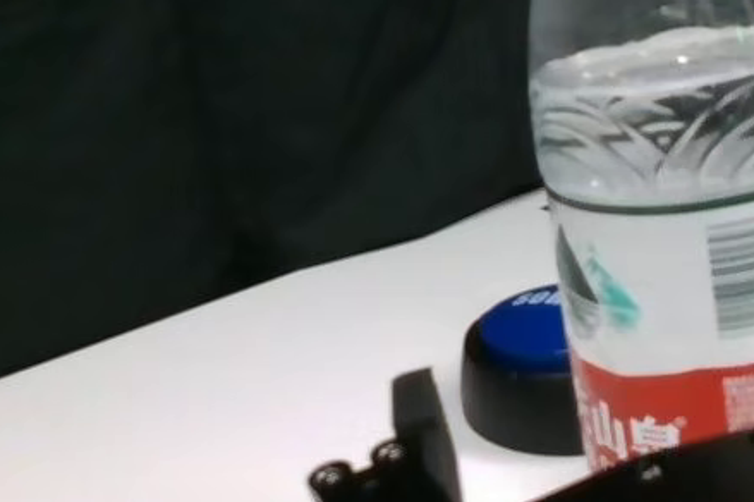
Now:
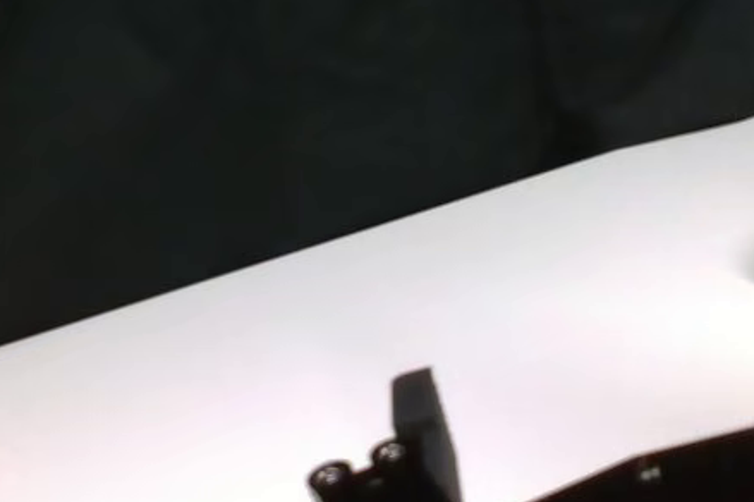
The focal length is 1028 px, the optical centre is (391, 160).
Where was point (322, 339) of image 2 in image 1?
out of view
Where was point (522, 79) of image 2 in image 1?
[195, 197]
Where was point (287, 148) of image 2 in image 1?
out of view
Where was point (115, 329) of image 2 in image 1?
out of view
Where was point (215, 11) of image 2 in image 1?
out of view
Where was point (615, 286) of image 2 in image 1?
[284, 443]
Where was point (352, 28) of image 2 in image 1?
out of view
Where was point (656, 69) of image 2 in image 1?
[337, 186]
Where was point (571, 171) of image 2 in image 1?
[248, 296]
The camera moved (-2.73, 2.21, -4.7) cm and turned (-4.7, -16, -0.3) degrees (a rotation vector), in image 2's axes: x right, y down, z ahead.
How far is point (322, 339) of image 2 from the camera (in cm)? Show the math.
In image 1: out of view, so can't triangulate
Depth ~ 48.4 cm
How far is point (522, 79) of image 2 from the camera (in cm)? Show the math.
In image 1: (195, 197)
Lens distortion: small
Without the rotation = (195, 197) rotated by (4.7, 16, 0.3) degrees = (485, 112)
Parallax in x = 485 - 522 = -37 px
Pixels from centre = 485 - 391 = 94 px
Depth = (focal length * move right - pixels from centre * move ahead) / parallax = (1028 * (-2.73) - 94 * (-4.7)) / (-37) = (-2806.44 - (-441.8)) / (-37) = -2364.64 / (-37) = 63.9 cm
